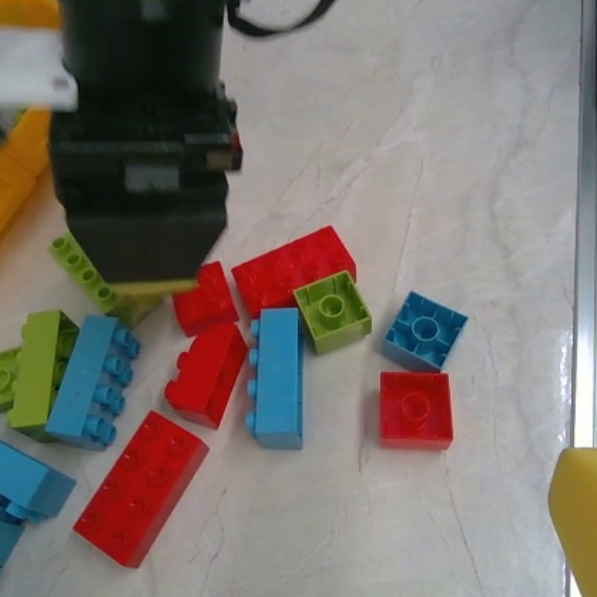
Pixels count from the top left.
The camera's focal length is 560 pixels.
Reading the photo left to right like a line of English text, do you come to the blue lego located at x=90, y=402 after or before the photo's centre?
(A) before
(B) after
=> (A)
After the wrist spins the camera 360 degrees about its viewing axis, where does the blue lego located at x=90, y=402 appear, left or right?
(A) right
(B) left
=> (B)
